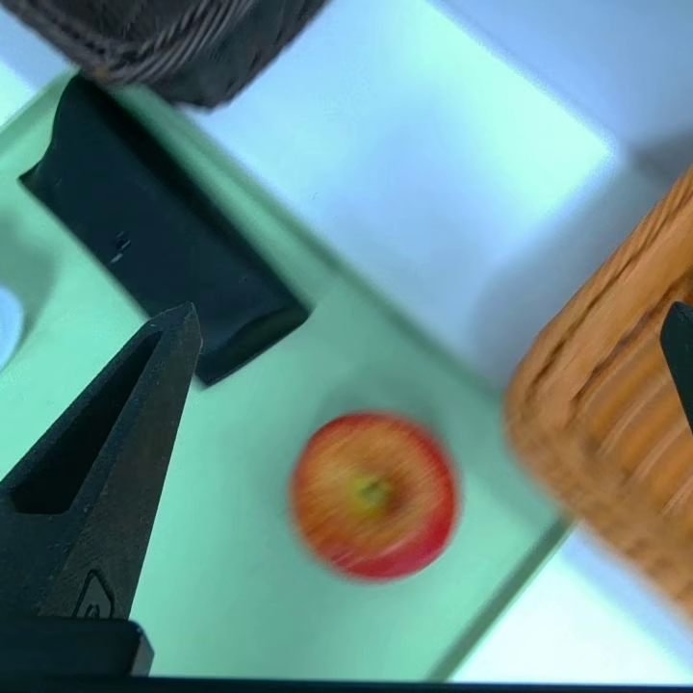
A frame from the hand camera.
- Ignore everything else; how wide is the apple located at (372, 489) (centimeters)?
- Probably around 7.0 cm.
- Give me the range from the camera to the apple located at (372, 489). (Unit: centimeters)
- Estimated at 26.4 cm.
